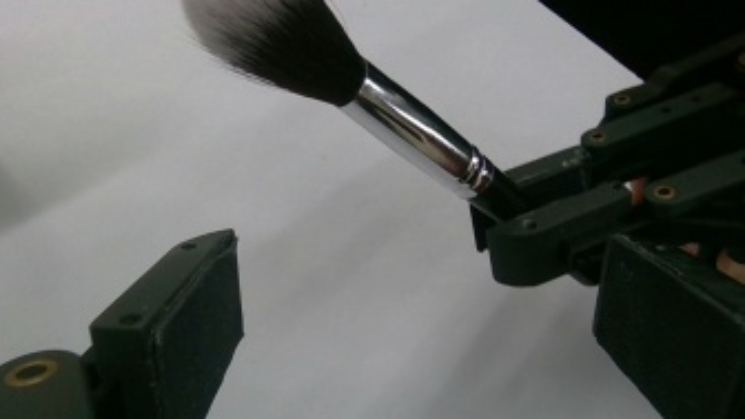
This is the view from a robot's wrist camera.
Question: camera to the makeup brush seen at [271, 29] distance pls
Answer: 8.6 cm

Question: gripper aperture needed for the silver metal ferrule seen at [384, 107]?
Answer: 1.2 cm

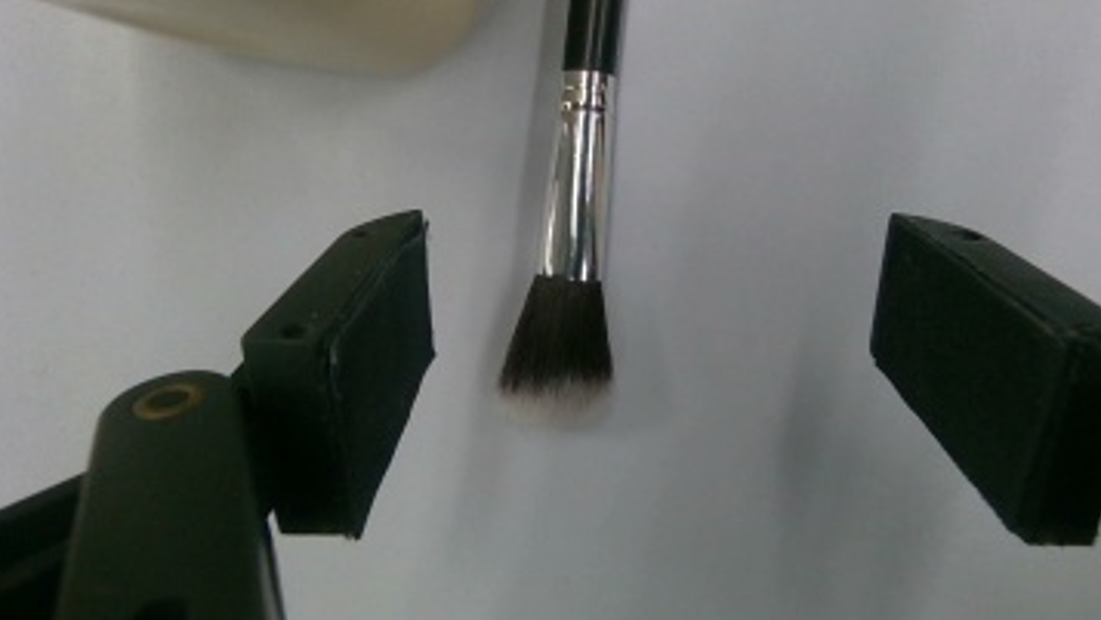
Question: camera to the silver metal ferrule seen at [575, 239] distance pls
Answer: 15.3 cm

